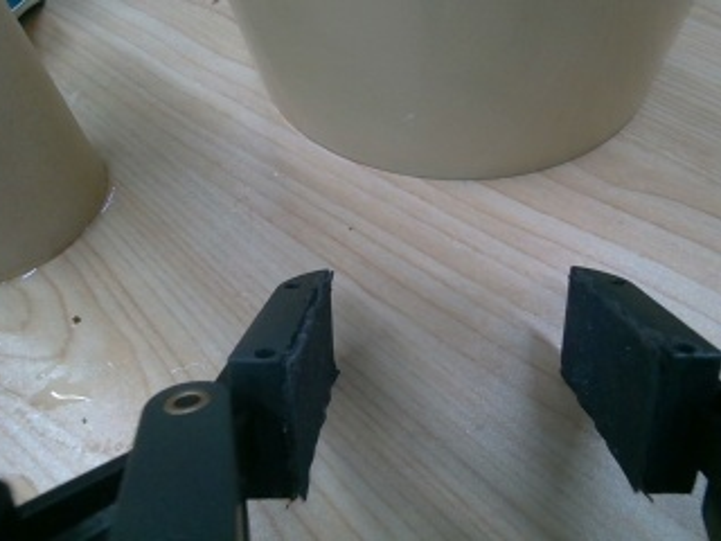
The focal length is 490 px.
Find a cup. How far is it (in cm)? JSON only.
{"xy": [444, 89], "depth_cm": 11.2}
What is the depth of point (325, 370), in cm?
8.7
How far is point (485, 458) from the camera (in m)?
0.100
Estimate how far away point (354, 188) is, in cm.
13.7
